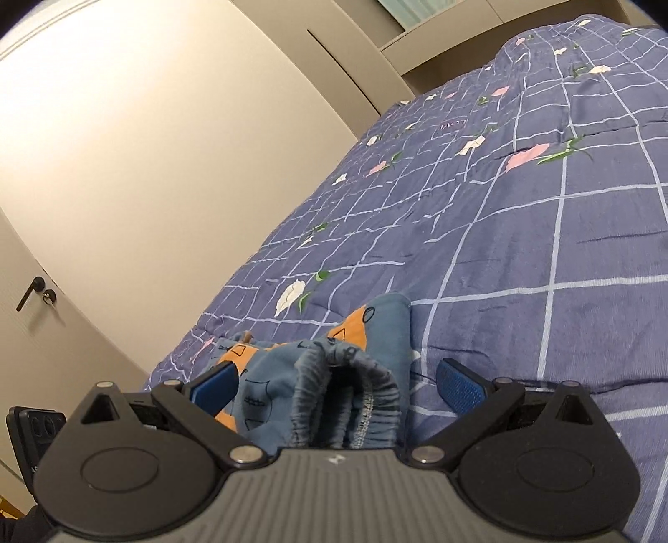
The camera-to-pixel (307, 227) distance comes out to 54.7 cm.
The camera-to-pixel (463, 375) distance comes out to 10.3 cm.
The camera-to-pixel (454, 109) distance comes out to 52.7 cm.
